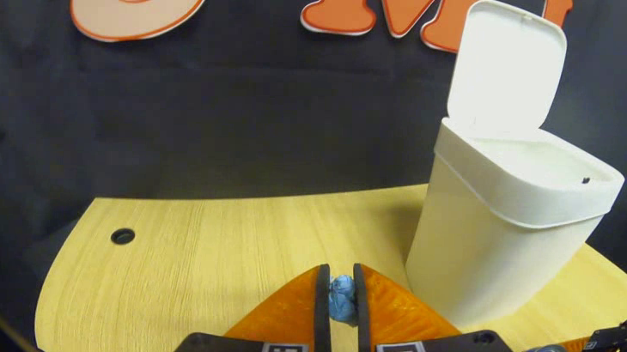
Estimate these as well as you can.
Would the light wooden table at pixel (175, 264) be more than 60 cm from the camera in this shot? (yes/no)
no
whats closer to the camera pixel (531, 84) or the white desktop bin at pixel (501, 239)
the white desktop bin at pixel (501, 239)
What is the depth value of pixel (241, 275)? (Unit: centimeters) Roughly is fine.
around 37 cm
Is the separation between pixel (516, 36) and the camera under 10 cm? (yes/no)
no
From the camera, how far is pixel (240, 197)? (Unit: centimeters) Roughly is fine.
around 54 cm
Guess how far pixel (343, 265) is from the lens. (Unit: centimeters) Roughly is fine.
around 41 cm
